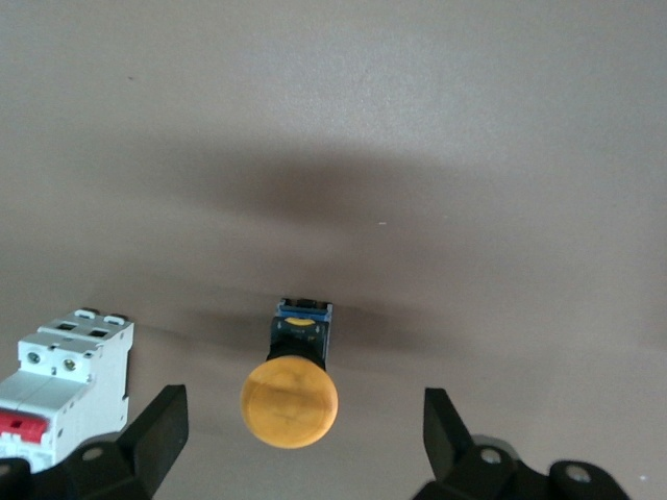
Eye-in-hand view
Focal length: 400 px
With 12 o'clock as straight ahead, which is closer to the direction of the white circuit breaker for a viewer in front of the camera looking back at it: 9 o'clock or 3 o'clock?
3 o'clock
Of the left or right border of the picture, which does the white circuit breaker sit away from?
right
